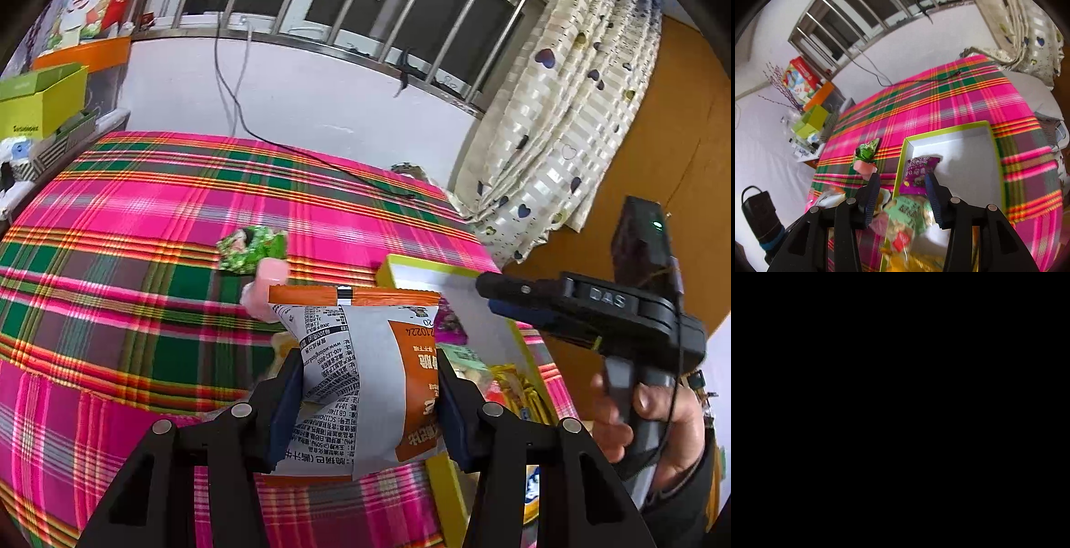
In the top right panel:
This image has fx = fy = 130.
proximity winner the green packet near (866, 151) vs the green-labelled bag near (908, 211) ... The green-labelled bag.
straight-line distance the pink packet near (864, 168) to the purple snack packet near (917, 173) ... 5.4 inches.
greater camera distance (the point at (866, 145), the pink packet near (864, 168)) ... The point at (866, 145).
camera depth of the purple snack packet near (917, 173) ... 7.1 inches.
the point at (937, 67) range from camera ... 16.1 inches.
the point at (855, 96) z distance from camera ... 33.7 inches.
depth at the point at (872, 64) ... 24.6 inches.
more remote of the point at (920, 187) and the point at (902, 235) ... The point at (920, 187).
